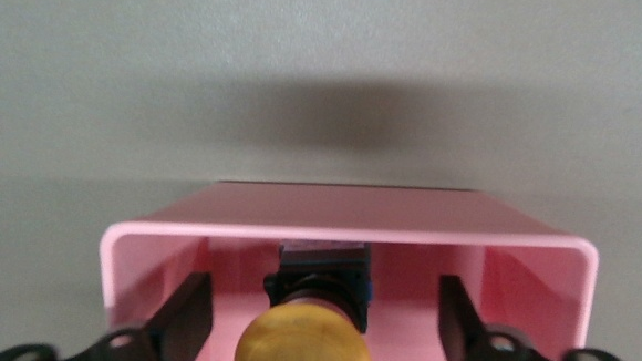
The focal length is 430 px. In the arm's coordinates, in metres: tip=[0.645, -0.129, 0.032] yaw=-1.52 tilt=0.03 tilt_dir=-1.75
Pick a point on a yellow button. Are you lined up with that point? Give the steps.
Yellow button: at (301, 359)
Going straight down, the gripper lands at: (328, 289)
Offset right in the picture ≈ -0.006 m
Offset up in the picture ≈ 0.004 m
Picture right, in the arm's axes = (cos(yaw), sin(yaw)) = (cos(-1.52), sin(-1.52)) = (0.051, -0.999)
Picture up, in the arm's axes = (-sin(yaw), cos(yaw)) = (0.999, 0.051)
Move = offset right × picture right + offset up × picture up = -0.006 × (0.051, -0.999) + 0.004 × (0.999, 0.051) = (0.004, 0.006) m
Goal = tip + move = (0.645, -0.129) + (0.004, 0.006) = (0.649, -0.123) m
Distance to move = √(0.004² + 0.006²) = 0.007 m
Lined up (within 0.02 m)? 0.007 < 0.02, so yes
